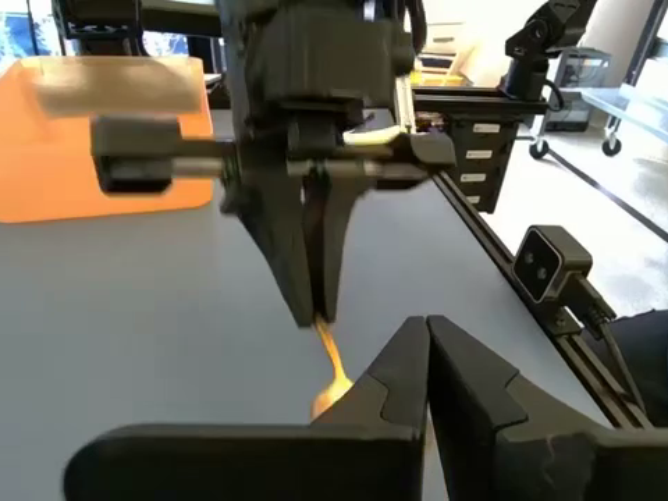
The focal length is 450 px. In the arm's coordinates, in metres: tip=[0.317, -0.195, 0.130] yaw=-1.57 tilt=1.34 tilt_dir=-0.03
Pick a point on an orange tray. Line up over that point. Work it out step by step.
Orange tray: at (25, 160)
Where the gripper would land: below the picture
Offset right in the picture ≈ -0.266 m
Offset up in the picture ≈ 0.231 m
Picture right, in the arm's axes = (cos(yaw), sin(yaw)) = (cos(-1.57), sin(-1.57)) = (0.001, -1.000)
Picture up, in the arm's axes = (-sin(yaw), cos(yaw)) = (1.000, 0.001)
Move = offset right × picture right + offset up × picture up = -0.266 × (0.001, -1.000) + 0.231 × (1.000, 0.001) = (0.231, 0.266) m
New position = tip + move = (0.317, -0.195) + (0.231, 0.266) = (0.548, 0.071) m
Distance to move = √(0.231² + 0.266²) = 0.352 m
Lined up already (within 0.02 m)? 0.352 ≥ 0.02, so no
